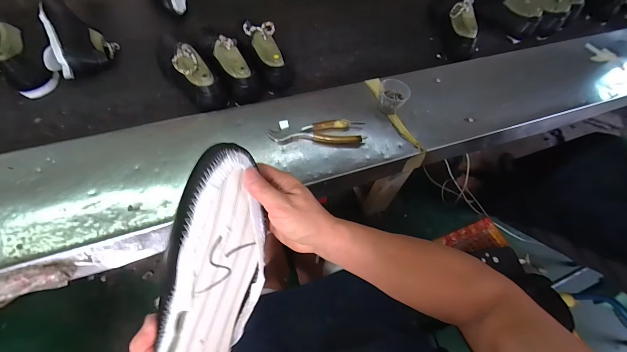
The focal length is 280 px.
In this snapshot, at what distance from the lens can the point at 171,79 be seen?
0.65 metres

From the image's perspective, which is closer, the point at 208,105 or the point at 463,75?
the point at 208,105

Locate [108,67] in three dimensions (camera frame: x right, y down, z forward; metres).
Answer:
(-0.504, -0.267, 0.688)

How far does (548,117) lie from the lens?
67.2cm

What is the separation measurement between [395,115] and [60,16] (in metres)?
0.81

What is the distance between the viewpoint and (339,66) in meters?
0.73

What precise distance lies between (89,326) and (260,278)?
1047mm

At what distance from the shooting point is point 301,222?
30.2 centimetres

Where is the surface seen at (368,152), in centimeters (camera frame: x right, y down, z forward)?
(10.8, -4.6, 55.0)

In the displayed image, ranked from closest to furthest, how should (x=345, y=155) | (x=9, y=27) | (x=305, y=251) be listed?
(x=305, y=251) < (x=345, y=155) < (x=9, y=27)

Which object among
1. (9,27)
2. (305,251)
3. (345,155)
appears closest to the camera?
(305,251)

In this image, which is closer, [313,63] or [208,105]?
[208,105]

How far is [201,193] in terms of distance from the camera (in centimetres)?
28.1

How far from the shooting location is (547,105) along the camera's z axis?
670mm

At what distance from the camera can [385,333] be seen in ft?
1.77

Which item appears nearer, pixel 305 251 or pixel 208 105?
pixel 305 251

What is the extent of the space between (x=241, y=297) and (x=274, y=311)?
266mm

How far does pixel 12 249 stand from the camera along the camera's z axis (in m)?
0.43

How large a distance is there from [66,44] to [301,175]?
0.60m

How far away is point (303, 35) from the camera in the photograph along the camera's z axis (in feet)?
2.63

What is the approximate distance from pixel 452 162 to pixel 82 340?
1.67 metres

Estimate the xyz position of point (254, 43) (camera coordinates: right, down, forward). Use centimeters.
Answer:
(-13.6, -30.8, 64.9)

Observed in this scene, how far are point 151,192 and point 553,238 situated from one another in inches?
45.02
